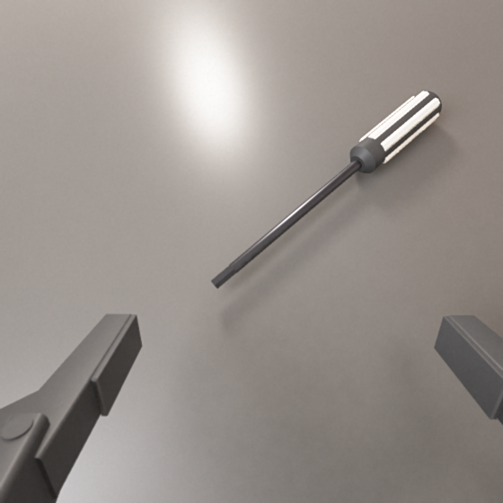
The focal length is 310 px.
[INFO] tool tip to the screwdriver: 0.086 metres
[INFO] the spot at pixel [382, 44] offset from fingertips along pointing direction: 0.144 metres
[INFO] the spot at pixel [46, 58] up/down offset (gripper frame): 0.098 metres up
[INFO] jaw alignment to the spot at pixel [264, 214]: 0.006 metres to the left / 0.018 metres up
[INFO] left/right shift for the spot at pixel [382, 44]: 0.066 metres to the right
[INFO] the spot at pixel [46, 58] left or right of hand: Left
